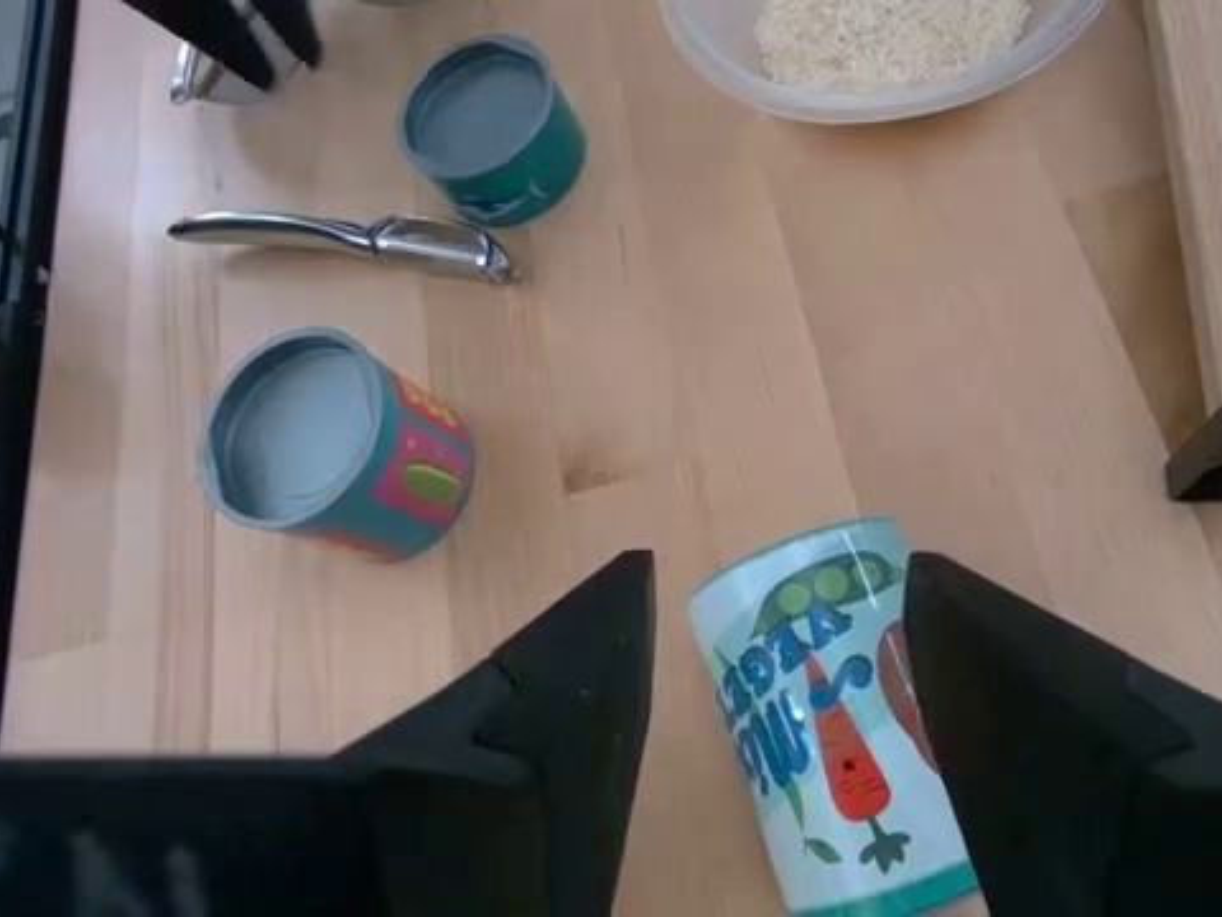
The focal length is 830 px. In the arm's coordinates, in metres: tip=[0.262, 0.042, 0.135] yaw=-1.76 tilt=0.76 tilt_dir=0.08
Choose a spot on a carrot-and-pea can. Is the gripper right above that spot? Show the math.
Carrot-and-pea can: at (795, 615)
Going straight down, the gripper lands at: (852, 672)
Offset right in the image ≈ -0.012 m
Offset up in the image ≈ 0.013 m
Image right, in the arm's axes = (cos(yaw), sin(yaw)) = (cos(-1.76), sin(-1.76)) = (-0.188, -0.982)
Image up, in the arm's axes = (-sin(yaw), cos(yaw)) = (0.982, -0.188)
Move = offset right · image right + offset up · image up = -0.012 · (-0.188, -0.982) + 0.013 · (0.982, -0.188) = (0.015, 0.009) m
Goal = tip + move = (0.262, 0.042) + (0.015, 0.009) = (0.277, 0.051) m
Distance to move = √(0.015² + 0.009²) = 0.017 m
Lined up (within 0.02 m)? 0.017 < 0.02, so yes
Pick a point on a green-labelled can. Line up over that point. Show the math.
Green-labelled can: at (490, 128)
Going straight down, the gripper lands at: (852, 672)
Offset right in the image ≈ -0.123 m
Offset up in the image ≈ 0.202 m
Image right, in the arm's axes = (cos(yaw), sin(yaw)) = (cos(-1.76), sin(-1.76)) = (-0.188, -0.982)
Image up, in the arm's axes = (-sin(yaw), cos(yaw)) = (0.982, -0.188)
Move = offset right · image right + offset up · image up = -0.123 · (-0.188, -0.982) + 0.202 · (0.982, -0.188) = (0.221, 0.083) m
Goal = tip + move = (0.262, 0.042) + (0.221, 0.083) = (0.483, 0.125) m
Distance to move = √(0.221² + 0.083²) = 0.236 m
Lined up to begin with (within 0.02 m)? 0.236 ≥ 0.02, so no
